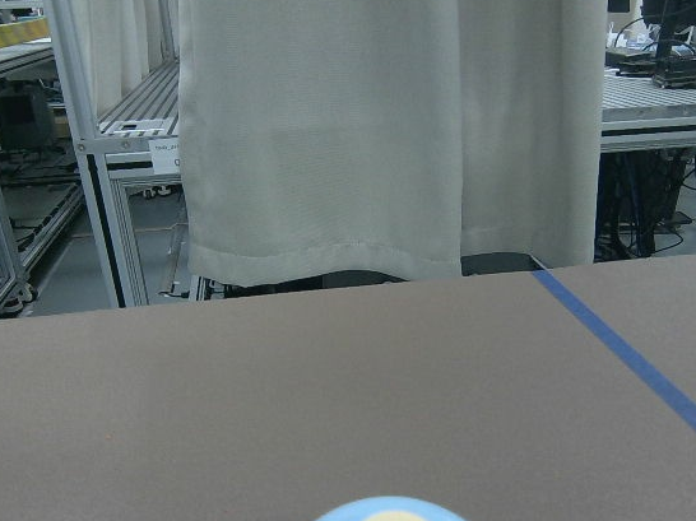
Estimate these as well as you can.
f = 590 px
how far away is the surface at x=431, y=344 from the camera in this shot
Tell me briefly.
Answer:
I'd say 275 millimetres.
how far away is the surface at x=677, y=311 from the camera in this shot
Tell me briefly.
Answer:
I'd say 296 millimetres.
how far away is the surface at x=551, y=112 from the camera in this shot
Tell me briefly.
Answer:
I'd say 881 millimetres.
how far away is the surface at x=278, y=457 from the camera in this shot
Tell me briefly.
Answer:
I'd say 211 millimetres.
how far away is the surface at x=581, y=398 from the camera in this shot
Tell me briefly.
Answer:
I'd say 237 millimetres.
how far away is the surface at x=569, y=335 from the camera in this shot
Tell me briefly.
Answer:
I'd say 279 millimetres.
Has the surface at x=476, y=415 got more than 90 millimetres of space between it and the camera?
Answer:
yes
Say how far the surface at x=476, y=415 is from the surface at x=569, y=335. Tell me briefly.
Answer:
Around 79 millimetres.
